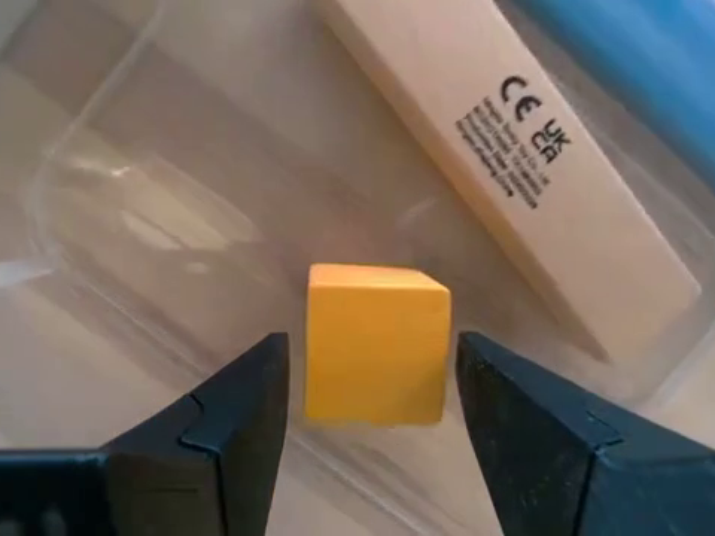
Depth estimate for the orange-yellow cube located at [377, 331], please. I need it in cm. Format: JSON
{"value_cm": 10}
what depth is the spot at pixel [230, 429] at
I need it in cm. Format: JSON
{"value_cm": 6}
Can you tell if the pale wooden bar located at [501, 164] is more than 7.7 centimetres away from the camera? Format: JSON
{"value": true}
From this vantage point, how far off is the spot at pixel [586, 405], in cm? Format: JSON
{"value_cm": 7}
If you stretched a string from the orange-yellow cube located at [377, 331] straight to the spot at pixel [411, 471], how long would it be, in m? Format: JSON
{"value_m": 0.07}
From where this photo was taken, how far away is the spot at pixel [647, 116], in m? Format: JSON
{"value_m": 0.13}
